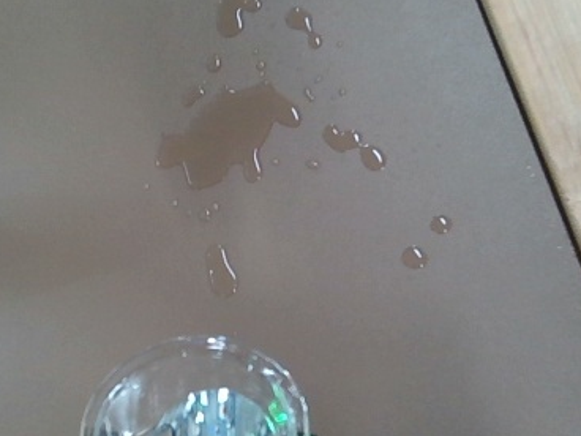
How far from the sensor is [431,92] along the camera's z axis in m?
0.333

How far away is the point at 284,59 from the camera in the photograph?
357mm

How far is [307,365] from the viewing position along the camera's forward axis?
1.119ft

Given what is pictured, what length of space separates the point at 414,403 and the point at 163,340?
0.151m

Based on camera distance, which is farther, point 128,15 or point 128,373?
point 128,15

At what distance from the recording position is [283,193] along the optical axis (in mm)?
352

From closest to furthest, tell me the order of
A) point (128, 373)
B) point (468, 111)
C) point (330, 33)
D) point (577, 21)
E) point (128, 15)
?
1. point (128, 373)
2. point (577, 21)
3. point (468, 111)
4. point (330, 33)
5. point (128, 15)

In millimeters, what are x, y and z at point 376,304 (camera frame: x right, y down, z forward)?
(46, 47, 333)

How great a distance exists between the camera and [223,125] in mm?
364

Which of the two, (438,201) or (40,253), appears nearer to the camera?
(438,201)

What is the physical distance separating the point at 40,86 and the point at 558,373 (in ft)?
1.168

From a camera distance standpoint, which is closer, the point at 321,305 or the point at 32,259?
the point at 321,305

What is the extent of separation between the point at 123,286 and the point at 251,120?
0.130 metres

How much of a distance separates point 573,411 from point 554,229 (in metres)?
0.089

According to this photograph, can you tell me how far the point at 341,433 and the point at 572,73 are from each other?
0.216 m

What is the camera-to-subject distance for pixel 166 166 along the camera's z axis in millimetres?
373

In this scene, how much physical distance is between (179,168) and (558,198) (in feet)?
0.688

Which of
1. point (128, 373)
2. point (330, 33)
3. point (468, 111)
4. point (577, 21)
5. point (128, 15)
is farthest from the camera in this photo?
point (128, 15)

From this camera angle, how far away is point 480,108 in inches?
12.84

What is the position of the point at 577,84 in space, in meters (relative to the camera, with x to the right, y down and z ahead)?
(0.134, -0.062, 0.299)

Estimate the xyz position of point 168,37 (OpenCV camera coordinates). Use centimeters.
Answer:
(-7.6, -11.2, 37.9)

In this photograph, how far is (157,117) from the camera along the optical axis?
0.377 metres

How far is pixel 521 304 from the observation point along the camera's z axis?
0.314 metres
